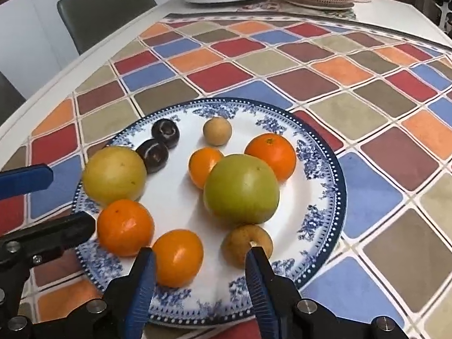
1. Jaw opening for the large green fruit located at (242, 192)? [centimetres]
I'd estimate 4.6 centimetres.
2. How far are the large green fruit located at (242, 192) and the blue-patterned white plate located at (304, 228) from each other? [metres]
They're about 0.053 metres apart.
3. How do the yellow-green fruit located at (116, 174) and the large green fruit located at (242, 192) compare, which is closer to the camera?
It's the large green fruit.
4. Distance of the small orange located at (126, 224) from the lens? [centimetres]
That's 16.8 centimetres.
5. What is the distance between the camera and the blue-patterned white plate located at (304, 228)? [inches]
Roughly 6.7 inches from the viewpoint.
